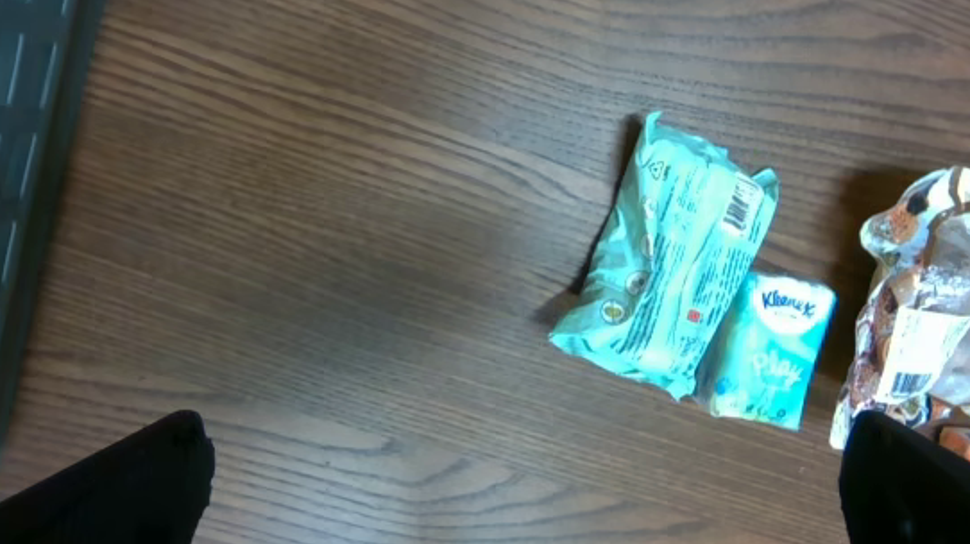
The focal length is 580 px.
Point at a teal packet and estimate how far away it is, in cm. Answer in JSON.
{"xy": [693, 213], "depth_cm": 27.3}
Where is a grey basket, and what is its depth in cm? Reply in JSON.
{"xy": [8, 25], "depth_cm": 19.0}
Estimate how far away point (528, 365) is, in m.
0.305
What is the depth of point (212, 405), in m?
0.295
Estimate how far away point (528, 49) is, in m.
0.282
